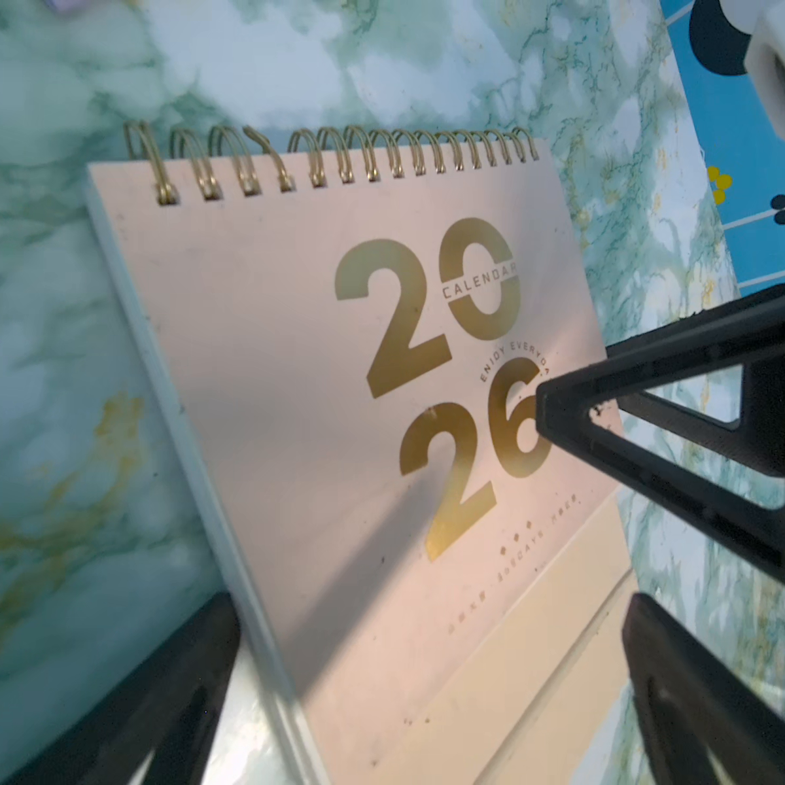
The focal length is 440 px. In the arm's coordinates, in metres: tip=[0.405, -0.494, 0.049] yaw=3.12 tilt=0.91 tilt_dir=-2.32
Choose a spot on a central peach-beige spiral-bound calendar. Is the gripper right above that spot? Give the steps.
Central peach-beige spiral-bound calendar: at (358, 303)
Going straight down, the gripper lands at: (370, 593)
Offset right in the picture: about -0.006 m
Offset up in the picture: about 0.069 m
Picture right, in the arm's axes = (cos(yaw), sin(yaw)) = (cos(3.12), sin(3.12)) = (-1.000, 0.022)
Picture up, in the arm's axes = (-sin(yaw), cos(yaw)) = (-0.022, -1.000)
Move = offset right * picture right + offset up * picture up = -0.006 * (-1.000, 0.022) + 0.069 * (-0.022, -1.000) = (0.004, -0.069) m
Target = tip + move = (0.405, -0.494) + (0.004, -0.069) = (0.409, -0.563) m
Length of the move = sqrt(0.004^2 + (-0.069)^2) = 0.069 m
Lined up (within 0.02 m)? 0.069 >= 0.02, so no
